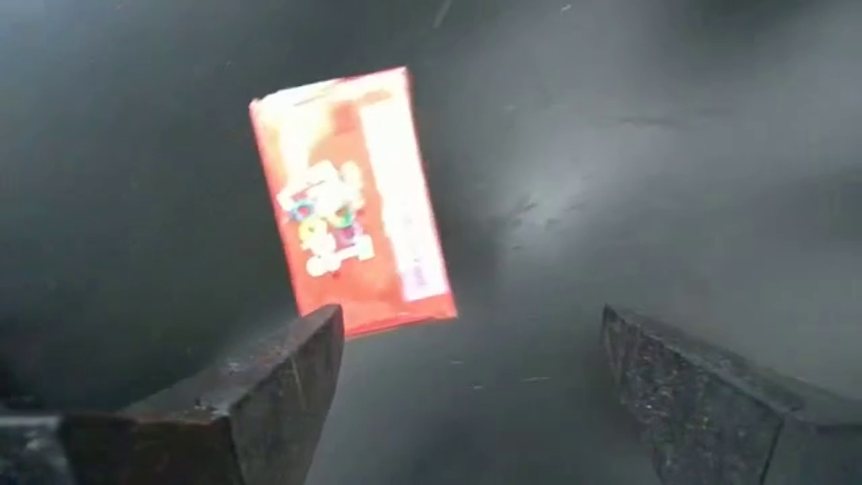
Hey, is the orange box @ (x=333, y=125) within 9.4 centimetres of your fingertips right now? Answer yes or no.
yes
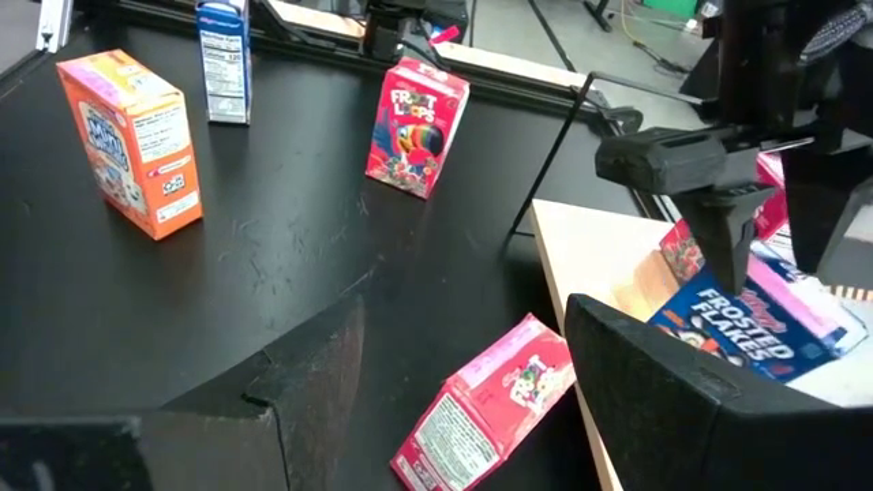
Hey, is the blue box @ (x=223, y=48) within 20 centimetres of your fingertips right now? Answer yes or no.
no
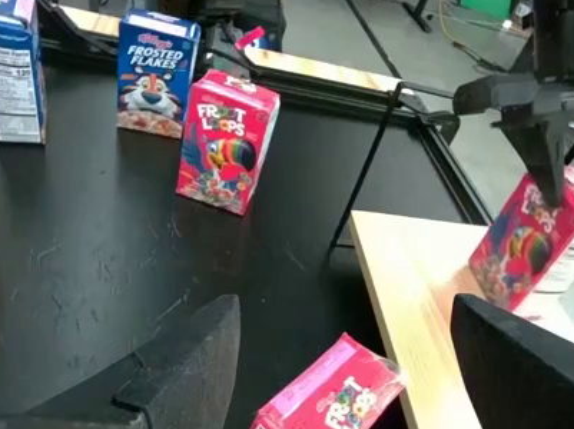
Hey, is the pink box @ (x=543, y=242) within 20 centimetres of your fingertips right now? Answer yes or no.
no
